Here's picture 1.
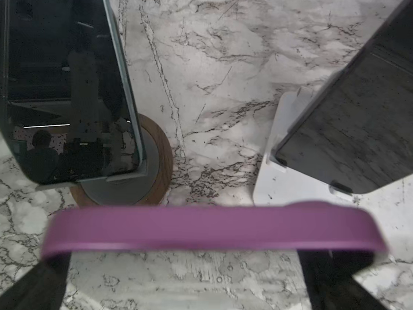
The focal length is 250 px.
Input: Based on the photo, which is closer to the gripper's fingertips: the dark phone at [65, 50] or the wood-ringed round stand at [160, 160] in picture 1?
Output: The dark phone
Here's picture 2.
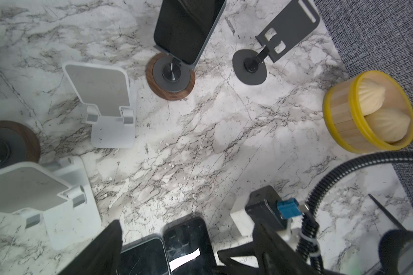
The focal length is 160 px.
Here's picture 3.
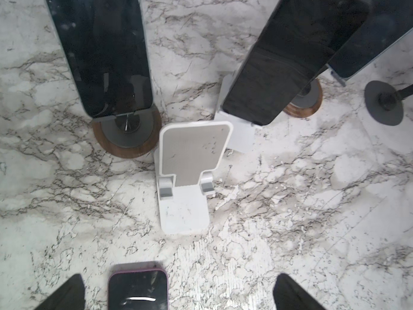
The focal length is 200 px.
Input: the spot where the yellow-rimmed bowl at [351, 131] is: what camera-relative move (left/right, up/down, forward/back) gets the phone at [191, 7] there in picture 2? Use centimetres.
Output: Right by 33.4 cm, down by 14.2 cm, forward by 13.2 cm
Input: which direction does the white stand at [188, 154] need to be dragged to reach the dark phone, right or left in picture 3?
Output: Right
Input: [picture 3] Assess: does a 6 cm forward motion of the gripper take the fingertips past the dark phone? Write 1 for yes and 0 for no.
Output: 0
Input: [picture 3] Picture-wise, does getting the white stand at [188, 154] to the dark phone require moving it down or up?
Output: Up
